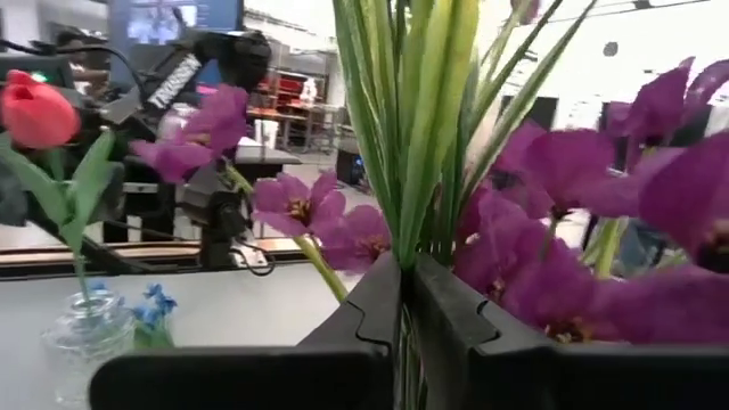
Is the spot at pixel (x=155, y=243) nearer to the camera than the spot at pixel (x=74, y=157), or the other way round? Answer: the spot at pixel (x=74, y=157)
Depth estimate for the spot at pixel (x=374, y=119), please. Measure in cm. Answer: 10.3 cm
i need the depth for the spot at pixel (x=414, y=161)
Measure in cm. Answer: 10.0 cm
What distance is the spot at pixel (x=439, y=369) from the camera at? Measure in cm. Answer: 7.2 cm
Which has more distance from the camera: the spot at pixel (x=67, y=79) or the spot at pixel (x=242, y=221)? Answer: the spot at pixel (x=242, y=221)
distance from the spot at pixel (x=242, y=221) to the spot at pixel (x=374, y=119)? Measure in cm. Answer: 59.3 cm
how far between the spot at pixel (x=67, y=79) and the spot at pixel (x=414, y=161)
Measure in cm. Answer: 46.4 cm
